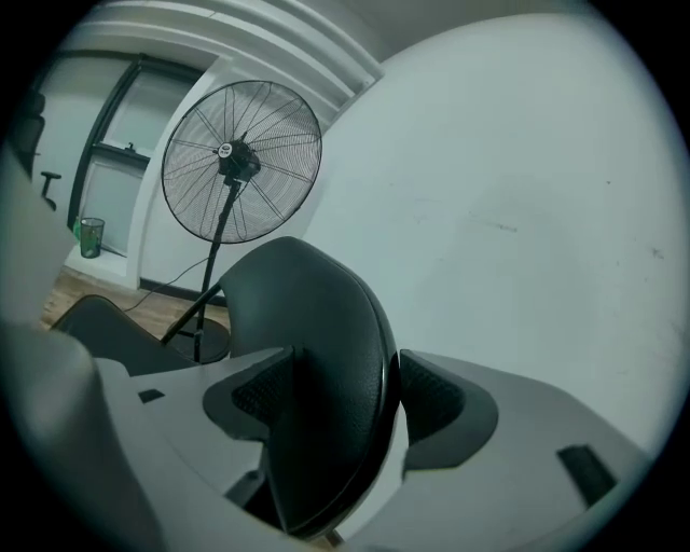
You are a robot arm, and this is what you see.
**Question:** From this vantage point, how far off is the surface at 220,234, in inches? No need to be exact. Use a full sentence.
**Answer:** The surface at 220,234 is at a depth of 26 inches.

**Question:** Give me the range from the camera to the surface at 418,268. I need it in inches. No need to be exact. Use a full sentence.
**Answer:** The estimated depth of the surface at 418,268 from the camera is 12 inches.

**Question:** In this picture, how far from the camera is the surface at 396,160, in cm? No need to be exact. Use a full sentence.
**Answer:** The surface at 396,160 lies at roughly 42 centimetres from the camera.

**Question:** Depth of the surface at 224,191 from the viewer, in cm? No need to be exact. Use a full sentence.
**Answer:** The camera is separated from the surface at 224,191 by 61 centimetres.

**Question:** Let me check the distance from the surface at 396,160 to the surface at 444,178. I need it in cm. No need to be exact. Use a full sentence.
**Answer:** The real-world distance between the surface at 396,160 and the surface at 444,178 is approximately 19 centimetres.

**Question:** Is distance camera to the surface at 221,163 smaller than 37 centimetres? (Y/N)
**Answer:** N

